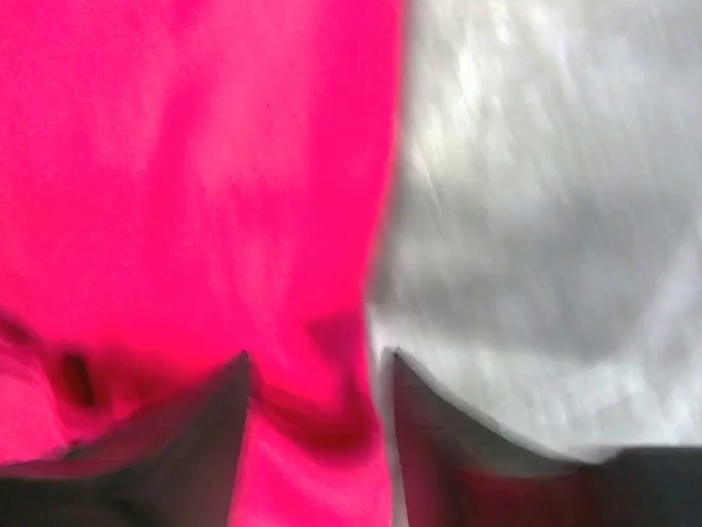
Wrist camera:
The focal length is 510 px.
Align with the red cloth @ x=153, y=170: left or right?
Left
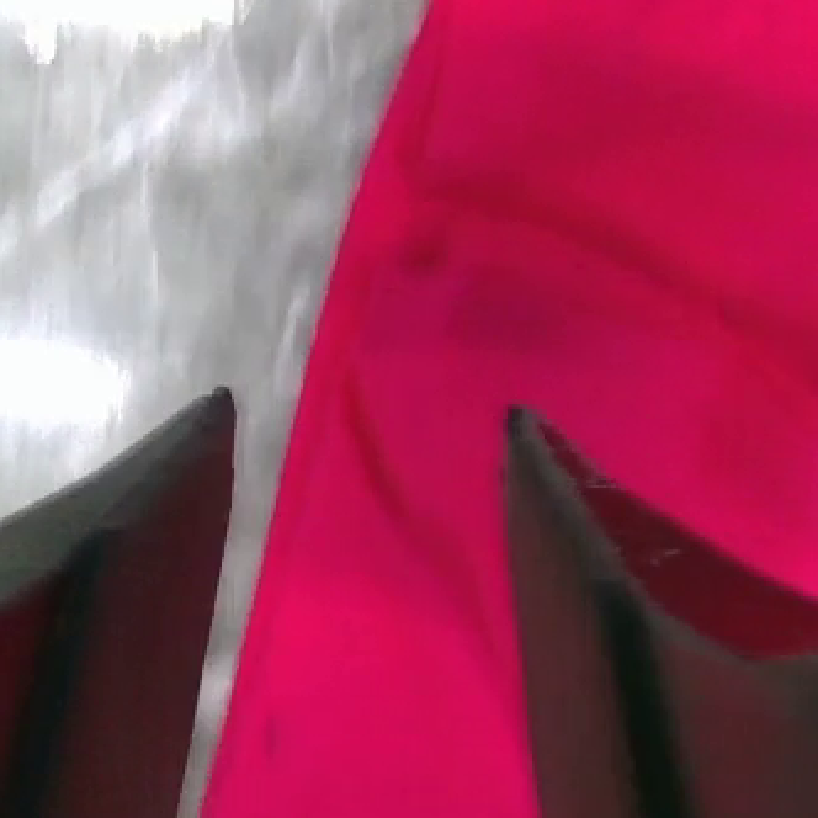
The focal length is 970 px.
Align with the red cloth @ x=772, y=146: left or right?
Right
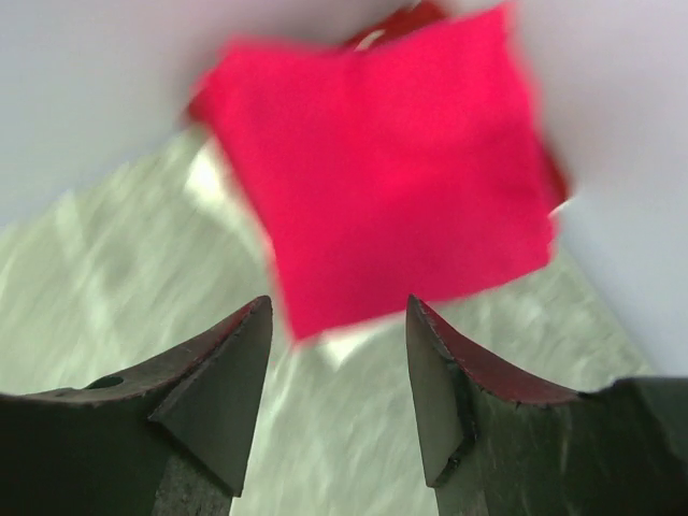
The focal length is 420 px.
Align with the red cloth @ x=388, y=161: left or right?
Right
